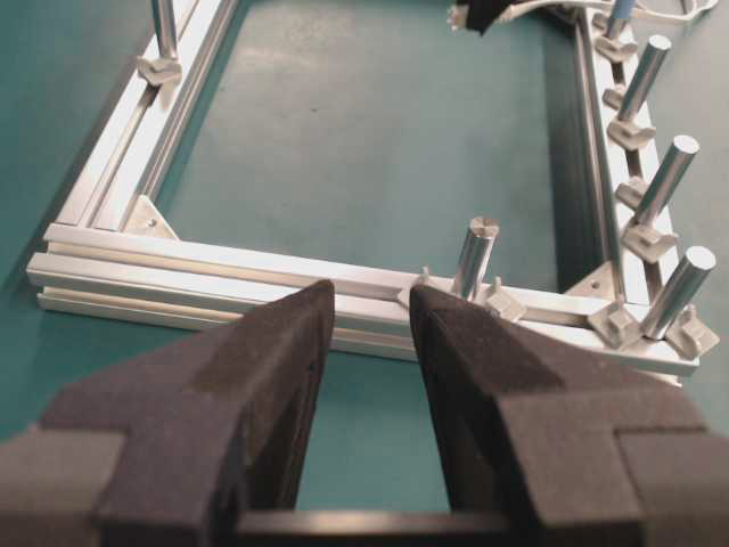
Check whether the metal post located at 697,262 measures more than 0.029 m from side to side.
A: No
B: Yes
A

